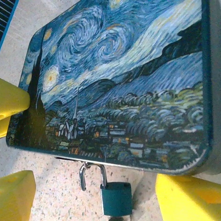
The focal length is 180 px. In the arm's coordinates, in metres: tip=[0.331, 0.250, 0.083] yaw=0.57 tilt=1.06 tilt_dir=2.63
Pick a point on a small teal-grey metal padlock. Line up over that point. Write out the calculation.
Small teal-grey metal padlock: at (116, 199)
Spot straight below the gripper: (94, 179)
Gap right in the image ≈ -0.022 m, after correcting for the viewing angle (in raw pixels, the point is right of the landing spot)
Gap up in the image ≈ -0.011 m
Image right, in the arm's axes = (cos(yaw), sin(yaw)) = (cos(0.57), sin(0.57)) = (0.842, 0.540)
Image up, in the arm's axes = (-sin(yaw), cos(yaw)) = (-0.540, 0.842)
Move = gap right × image right + gap up × image up = -0.022 × (0.842, 0.540) + (-0.011) × (-0.540, 0.842) = (-0.013, -0.021) m
Goal = tip + move = (0.331, 0.250) + (-0.013, -0.021) = (0.318, 0.229) m
Length of the move = √((-0.013)² + (-0.021)²) = 0.025 m
Lined up to begin with (within 0.02 m)? 0.025 ≥ 0.02, so no
